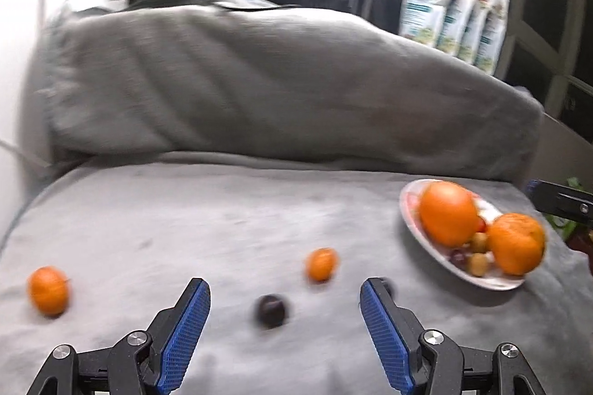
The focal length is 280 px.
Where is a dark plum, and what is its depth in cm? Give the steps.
Pixel: (271, 310)
Edges: (254, 313), (288, 310)
Span in the image = √((288 - 254)² + (313 - 310)²) = 34 px
True span ≈ 2.4 cm
Distance = focal length × true span / span in the image = 280 × 2.4 / 34 = 19.8 cm
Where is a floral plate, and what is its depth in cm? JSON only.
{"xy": [416, 228], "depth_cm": 24.7}
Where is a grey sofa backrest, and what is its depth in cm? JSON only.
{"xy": [273, 90], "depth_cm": 29.1}
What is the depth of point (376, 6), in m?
0.836
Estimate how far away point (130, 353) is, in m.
0.066
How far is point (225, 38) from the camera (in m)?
0.249
